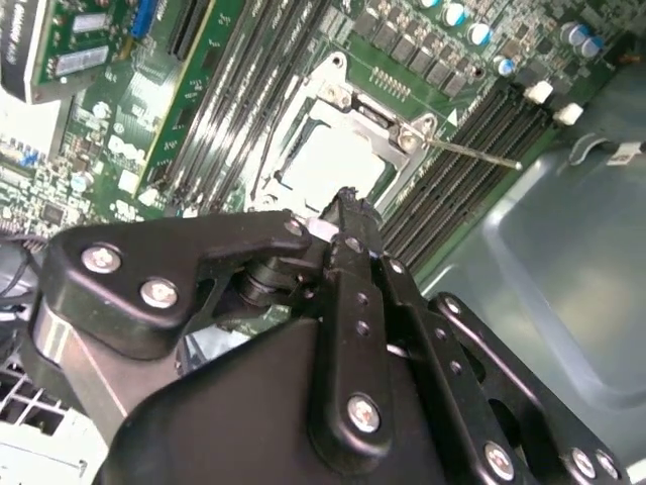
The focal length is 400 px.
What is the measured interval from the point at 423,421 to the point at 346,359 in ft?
0.065

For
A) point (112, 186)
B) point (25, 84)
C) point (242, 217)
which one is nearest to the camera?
point (242, 217)

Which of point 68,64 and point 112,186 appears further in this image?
point 112,186

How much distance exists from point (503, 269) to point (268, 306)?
145 millimetres

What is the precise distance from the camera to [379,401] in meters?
0.066

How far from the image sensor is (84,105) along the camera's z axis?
205 millimetres

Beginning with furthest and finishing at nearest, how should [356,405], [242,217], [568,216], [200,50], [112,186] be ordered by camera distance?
[112,186] > [568,216] > [200,50] > [242,217] > [356,405]

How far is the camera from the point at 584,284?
16.2cm

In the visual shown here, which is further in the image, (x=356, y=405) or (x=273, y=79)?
(x=273, y=79)

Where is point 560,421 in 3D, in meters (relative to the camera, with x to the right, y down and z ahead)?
(0.053, 0.040, 0.087)

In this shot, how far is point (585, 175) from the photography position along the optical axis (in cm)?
18.8

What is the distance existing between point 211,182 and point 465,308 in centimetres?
15.7

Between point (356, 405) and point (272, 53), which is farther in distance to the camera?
point (272, 53)

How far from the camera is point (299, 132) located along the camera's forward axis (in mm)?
208

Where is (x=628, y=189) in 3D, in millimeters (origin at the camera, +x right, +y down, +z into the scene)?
(128, -21, 164)

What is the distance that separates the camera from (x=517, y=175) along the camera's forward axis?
22.2 cm

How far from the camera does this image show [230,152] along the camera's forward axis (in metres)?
0.216

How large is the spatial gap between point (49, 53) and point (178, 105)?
54 mm

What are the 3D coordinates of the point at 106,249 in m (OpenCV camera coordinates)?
(-0.039, 0.002, 0.072)

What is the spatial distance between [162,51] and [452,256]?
0.195m

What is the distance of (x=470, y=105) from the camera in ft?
0.665

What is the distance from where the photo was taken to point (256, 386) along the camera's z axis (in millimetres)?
65

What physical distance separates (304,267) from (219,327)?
0.698 ft
